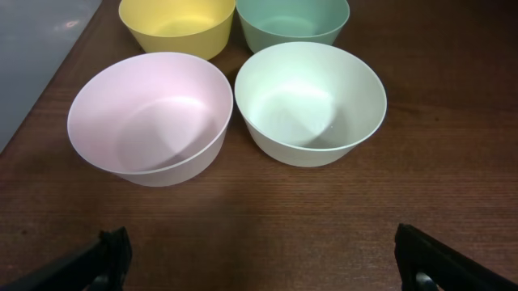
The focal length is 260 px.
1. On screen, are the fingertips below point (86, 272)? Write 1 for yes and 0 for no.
0
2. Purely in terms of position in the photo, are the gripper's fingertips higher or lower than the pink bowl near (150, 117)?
lower
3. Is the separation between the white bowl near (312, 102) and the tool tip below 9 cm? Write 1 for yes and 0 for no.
0
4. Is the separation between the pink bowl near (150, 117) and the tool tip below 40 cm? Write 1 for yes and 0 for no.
1
